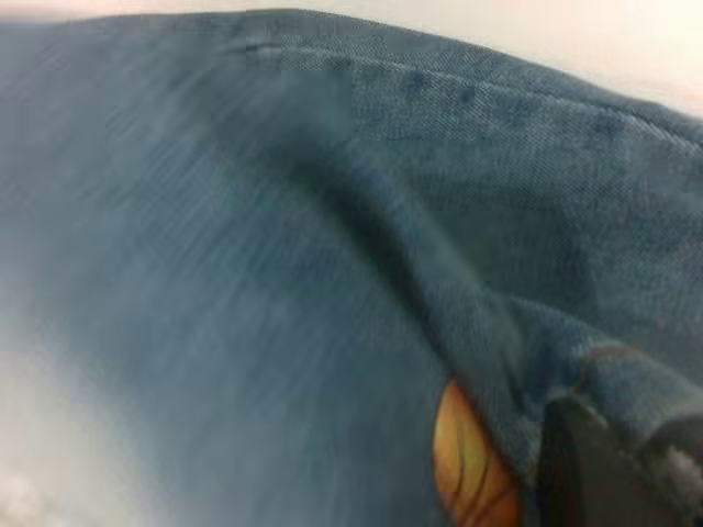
Give me the range from the camera to the spot at pixel <668, 87>.
Answer: approx. 21.9 cm
Give me the range from the camera to the spot at pixel <638, 63>.
Answer: approx. 22.4 cm
Give me the range from the camera to the spot at pixel <622, 75>.
Answer: approx. 22.6 cm
Give me the range from the camera to the spot at pixel <583, 55>.
Answer: approx. 23.3 cm
Give me the range from the camera to the spot at pixel <584, 23>.
Answer: approx. 23.4 cm
Give me the range from the camera to the spot at pixel <517, 22>.
Answer: approx. 24.6 cm
